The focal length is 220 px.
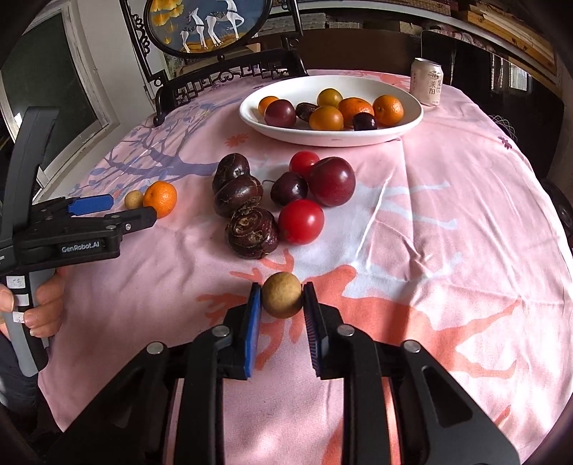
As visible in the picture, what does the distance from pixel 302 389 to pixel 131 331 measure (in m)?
0.133

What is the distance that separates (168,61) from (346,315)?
177.9cm

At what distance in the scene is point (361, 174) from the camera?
196 millimetres

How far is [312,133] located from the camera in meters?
0.191

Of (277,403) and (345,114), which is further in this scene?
(345,114)

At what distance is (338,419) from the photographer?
3.31 inches

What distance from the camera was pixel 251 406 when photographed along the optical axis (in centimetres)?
9.5

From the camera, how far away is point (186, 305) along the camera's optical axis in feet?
0.461

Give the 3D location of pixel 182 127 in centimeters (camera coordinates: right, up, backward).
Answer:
(-19.8, 20.8, -36.4)

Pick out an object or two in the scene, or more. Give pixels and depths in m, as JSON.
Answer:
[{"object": "drink can", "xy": [427, 81], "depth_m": 0.260}, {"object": "white oval plate", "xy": [403, 128], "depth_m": 0.183}, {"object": "small tan longan", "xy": [282, 294], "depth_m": 0.110}, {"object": "mandarin", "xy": [161, 199], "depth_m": 0.191}]

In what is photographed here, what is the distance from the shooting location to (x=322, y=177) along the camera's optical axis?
158mm

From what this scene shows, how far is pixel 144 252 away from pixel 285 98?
0.319 meters

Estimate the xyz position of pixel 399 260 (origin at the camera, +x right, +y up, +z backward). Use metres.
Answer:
(0.079, -0.018, -0.136)

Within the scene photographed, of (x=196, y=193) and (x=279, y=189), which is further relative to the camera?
(x=196, y=193)

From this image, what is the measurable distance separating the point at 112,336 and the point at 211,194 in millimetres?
167

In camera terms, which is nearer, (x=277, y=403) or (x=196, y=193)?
(x=277, y=403)

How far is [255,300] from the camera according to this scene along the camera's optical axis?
0.333 ft

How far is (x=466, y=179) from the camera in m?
0.169
